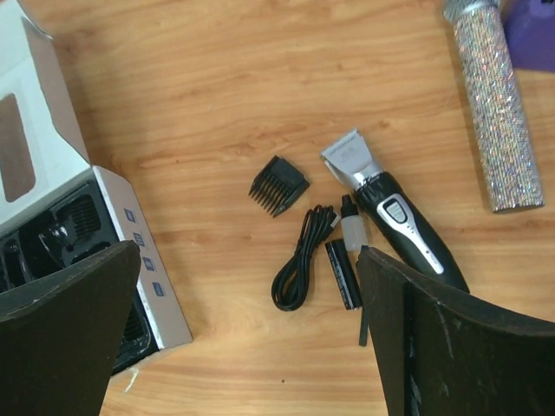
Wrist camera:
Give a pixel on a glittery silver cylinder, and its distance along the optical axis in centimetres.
499,113, 31.3 centimetres

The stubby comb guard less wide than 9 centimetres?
yes

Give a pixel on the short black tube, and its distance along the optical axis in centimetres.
342,273, 34.6 centimetres

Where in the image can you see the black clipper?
405,212

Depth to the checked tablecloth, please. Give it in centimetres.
not found

